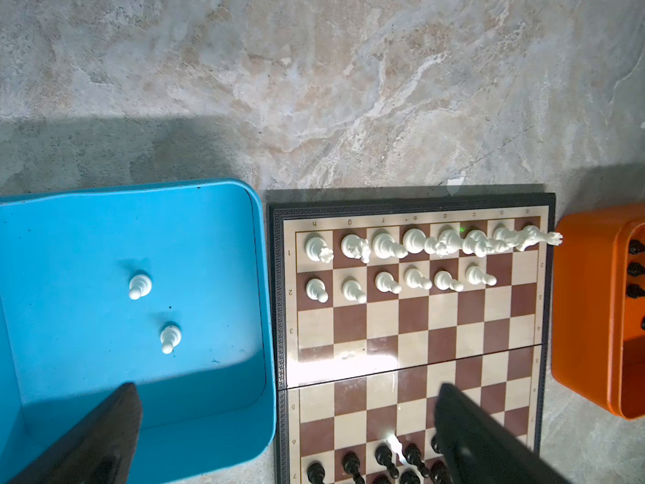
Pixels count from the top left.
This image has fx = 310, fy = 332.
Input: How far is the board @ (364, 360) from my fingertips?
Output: Estimated at 8.0 inches.
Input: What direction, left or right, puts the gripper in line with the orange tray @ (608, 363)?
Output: right
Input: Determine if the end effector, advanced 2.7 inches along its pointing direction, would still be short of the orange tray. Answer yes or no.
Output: yes
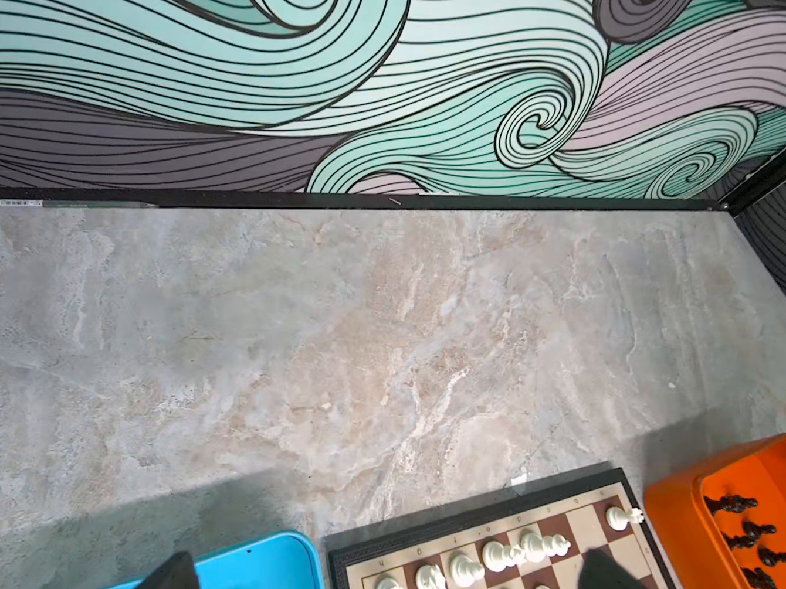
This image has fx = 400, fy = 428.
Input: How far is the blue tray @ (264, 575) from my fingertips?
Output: Estimated at 9.1 inches.
